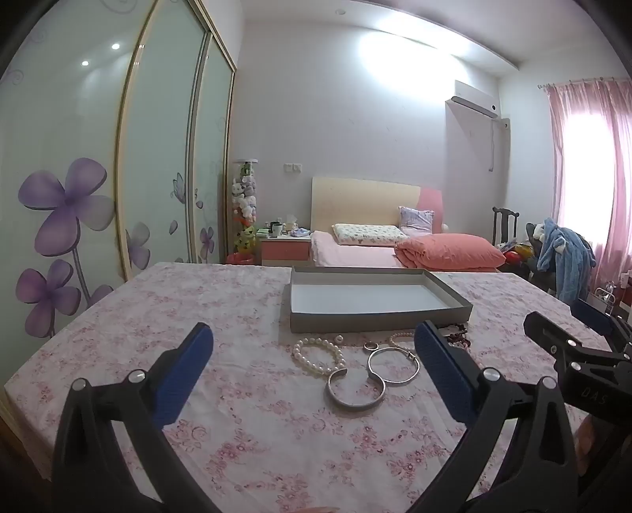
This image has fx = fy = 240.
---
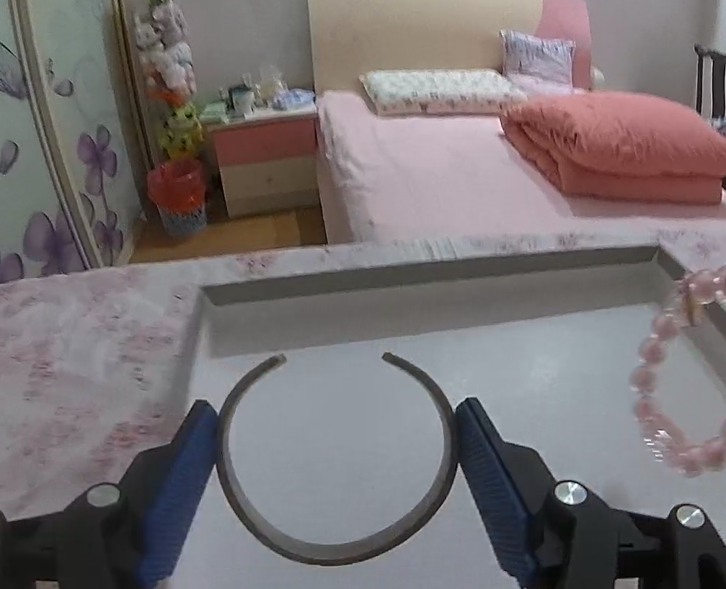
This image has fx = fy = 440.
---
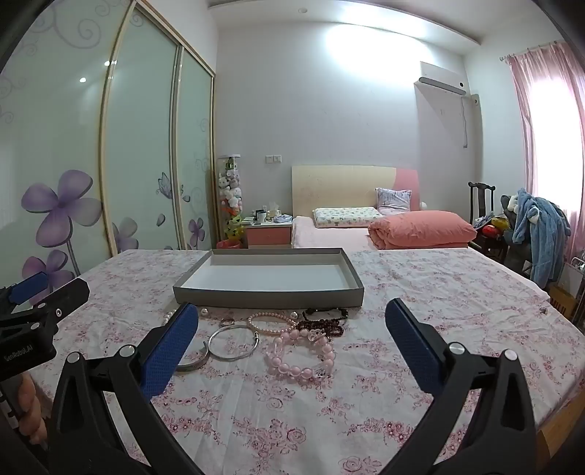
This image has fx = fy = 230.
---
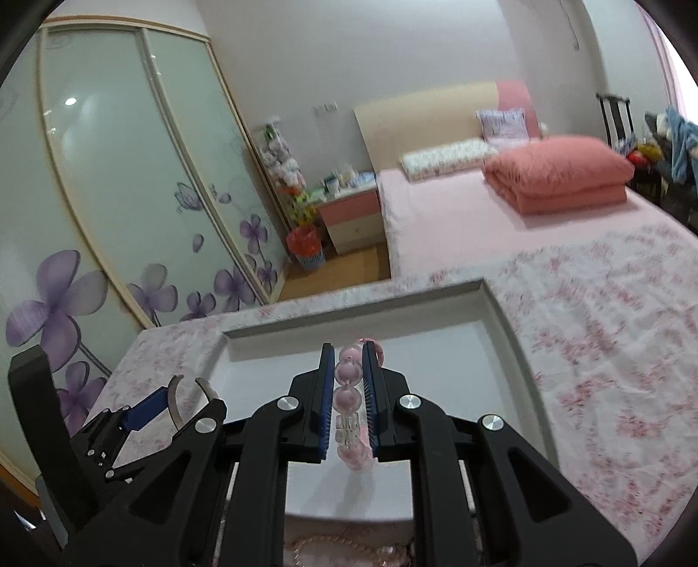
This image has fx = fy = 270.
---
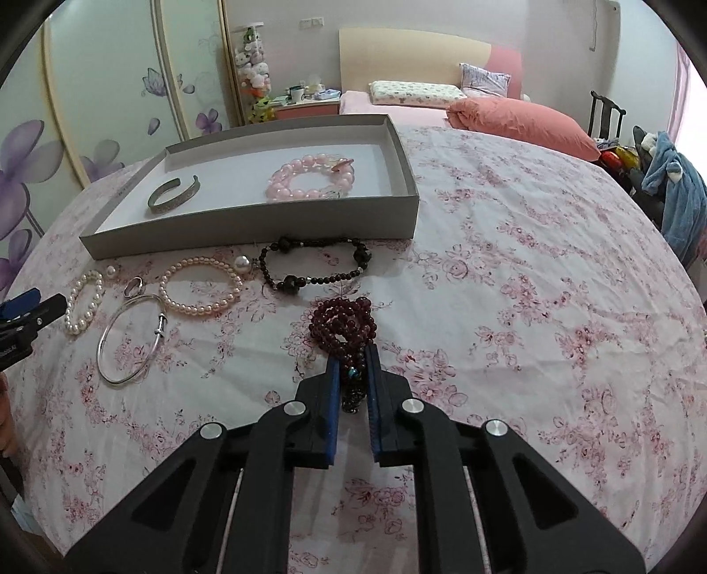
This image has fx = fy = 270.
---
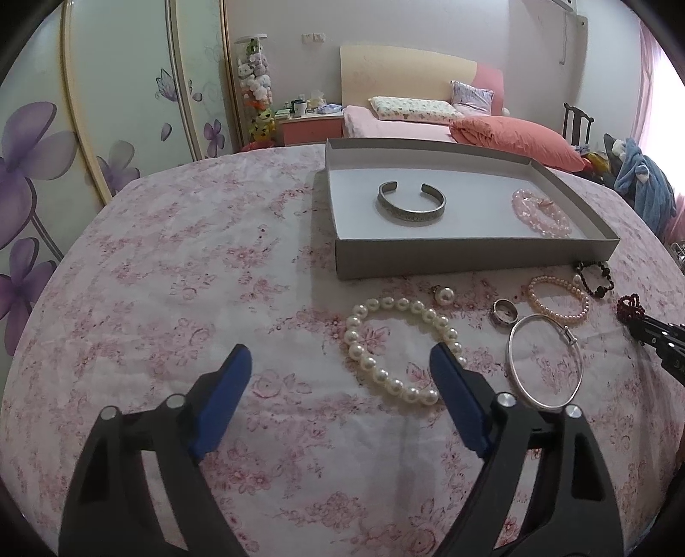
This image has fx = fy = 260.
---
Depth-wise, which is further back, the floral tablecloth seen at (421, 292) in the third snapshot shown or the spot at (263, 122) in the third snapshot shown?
I think the spot at (263, 122) in the third snapshot shown.

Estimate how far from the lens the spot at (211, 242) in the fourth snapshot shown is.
Depth: 1.38 meters.

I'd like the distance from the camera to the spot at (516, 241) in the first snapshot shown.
Looks like 2.05 meters.

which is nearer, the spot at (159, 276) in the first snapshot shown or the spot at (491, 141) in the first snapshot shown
The spot at (159, 276) in the first snapshot shown, by the look of it.

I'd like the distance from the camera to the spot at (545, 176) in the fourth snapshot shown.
Close to 0.78 meters.

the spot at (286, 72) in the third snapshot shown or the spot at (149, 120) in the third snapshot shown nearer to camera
I'd say the spot at (149, 120) in the third snapshot shown.

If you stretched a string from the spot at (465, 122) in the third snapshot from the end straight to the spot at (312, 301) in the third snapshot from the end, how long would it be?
Close to 2.03 meters.

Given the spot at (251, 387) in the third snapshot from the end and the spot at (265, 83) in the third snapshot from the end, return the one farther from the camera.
The spot at (265, 83) in the third snapshot from the end, it's more distant.

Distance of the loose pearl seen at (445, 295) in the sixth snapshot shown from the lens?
Roughly 0.16 meters from the viewpoint.

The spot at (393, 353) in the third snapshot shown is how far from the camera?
0.24 meters, roughly.

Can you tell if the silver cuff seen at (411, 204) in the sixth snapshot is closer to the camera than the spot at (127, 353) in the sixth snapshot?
no

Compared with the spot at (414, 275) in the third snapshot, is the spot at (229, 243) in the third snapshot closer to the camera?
no

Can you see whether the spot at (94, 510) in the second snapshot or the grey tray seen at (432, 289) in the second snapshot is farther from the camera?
The grey tray seen at (432, 289) in the second snapshot is further away.

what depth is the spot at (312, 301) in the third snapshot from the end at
0.38 meters or so.

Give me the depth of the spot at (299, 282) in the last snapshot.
Its depth is about 0.18 meters.

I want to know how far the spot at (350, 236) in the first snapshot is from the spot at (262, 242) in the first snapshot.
~0.79 meters

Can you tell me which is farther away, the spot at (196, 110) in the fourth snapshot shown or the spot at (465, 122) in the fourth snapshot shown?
The farther one is the spot at (465, 122) in the fourth snapshot shown.

